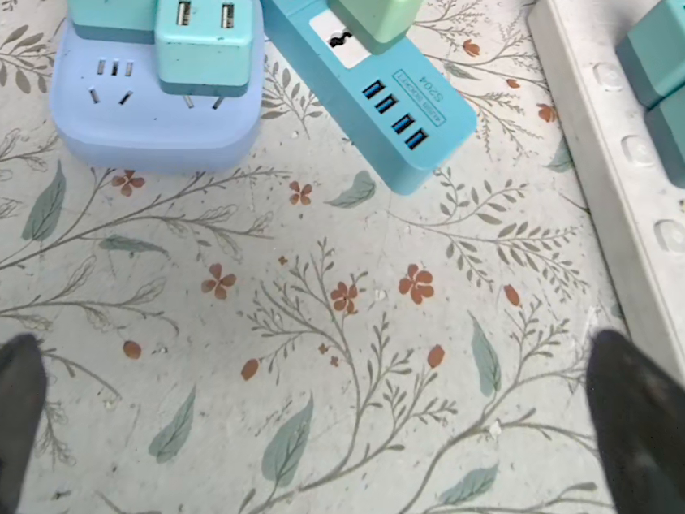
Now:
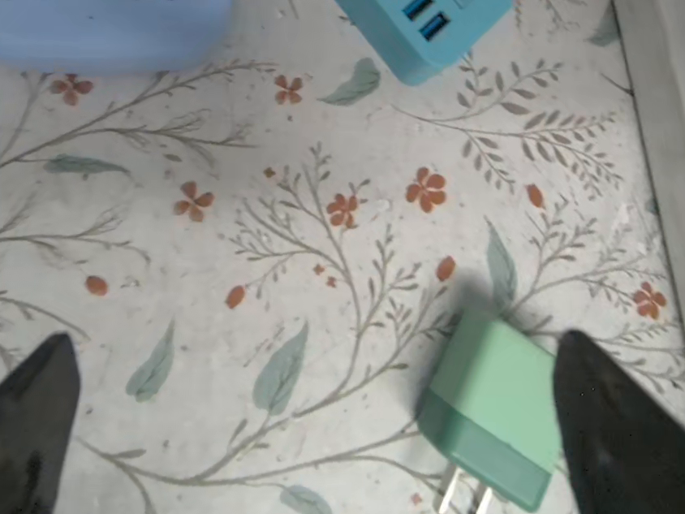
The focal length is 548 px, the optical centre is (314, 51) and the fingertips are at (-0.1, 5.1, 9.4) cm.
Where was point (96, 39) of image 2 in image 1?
[156, 134]
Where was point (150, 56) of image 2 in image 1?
[196, 148]
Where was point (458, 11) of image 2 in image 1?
[435, 129]
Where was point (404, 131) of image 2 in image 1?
[396, 232]
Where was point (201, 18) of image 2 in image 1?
[237, 123]
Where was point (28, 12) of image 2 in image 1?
[109, 113]
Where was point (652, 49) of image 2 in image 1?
[596, 169]
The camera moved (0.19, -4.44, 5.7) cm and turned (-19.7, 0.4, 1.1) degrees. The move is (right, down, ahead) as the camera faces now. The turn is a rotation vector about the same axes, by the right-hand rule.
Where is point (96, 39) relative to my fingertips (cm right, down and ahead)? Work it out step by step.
Same point in image 1: (156, 134)
Lens distortion: small, but non-square pixels can throw off triangulation
Depth ≈ 18.6 cm
Right of the camera = (x - centre x) * depth / focal length = (96 - 314) * 18.6 / 548 = -7.4 cm
Down from the camera = (y - centre y) * depth / focal length = (39 - 51) * 18.6 / 548 = -0.4 cm
Offset = (right, down, depth) - fingertips = (-7.4, -0.4, 18.6) - (-0.1, 5.1, 9.4) = (-7.3, -5.5, 9.2) cm
Would closing now pinch that exact spot? no
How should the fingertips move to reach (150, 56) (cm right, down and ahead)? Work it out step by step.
Same point in image 1: (196, 148)
Lens distortion: small
Without the rotation = (196, 148) rotated by (19.7, -0.4, -1.1) degrees = (192, -40)
Parallax in y = -40 - 56 = -96 px
Pixels from centre = -40 - 51 = -91 px
Depth = (focal length * move down - pixels from centre * move ahead) / parallax = (548 * (-4.44) - (-91) * 5.7) / (-96) = (-2433.12 - (-518.7)) / (-96) = -1914.42 / (-96) = 19.9 cm
Right of the camera = (x - centre x) * depth / focal length = (150 - 314) * 19.9 / 548 = -6.0 cm
Down from the camera = (y - centre y) * depth / focal length = (56 - 51) * 19.9 / 548 = 0.2 cm
Offset = (right, down, depth) - fingertips = (-6.0, 0.2, 19.9) - (-0.1, 5.1, 9.4) = (-5.9, -4.9, 10.5) cm
Would closing now pinch that exact spot? no
